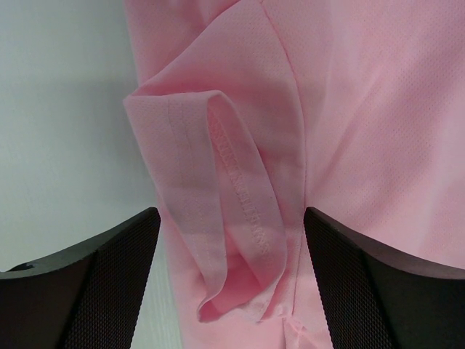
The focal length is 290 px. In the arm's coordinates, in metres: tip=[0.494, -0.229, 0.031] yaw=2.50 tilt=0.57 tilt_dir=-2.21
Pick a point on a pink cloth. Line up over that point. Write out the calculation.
Pink cloth: pixel (272, 108)
Going straight down, the gripper lands at: (231, 211)
Error right in the picture ~ 0.020 m
Error up in the picture ~ 0.052 m
Picture right, in the arm's axes = (cos(yaw), sin(yaw)) = (cos(2.50), sin(2.50)) = (-0.801, 0.598)
Picture up, in the arm's axes = (-sin(yaw), cos(yaw)) = (-0.598, -0.801)
Move = error right * picture right + error up * picture up = 0.020 * (-0.801, 0.598) + 0.052 * (-0.598, -0.801) = (-0.047, -0.030) m
Goal = tip + move = (0.494, -0.229) + (-0.047, -0.030) = (0.447, -0.259) m
Distance to move = sqrt((-0.047)**2 + (-0.030)**2) = 0.056 m
Lined up before moving (within 0.02 m)? 0.056 >= 0.02, so no
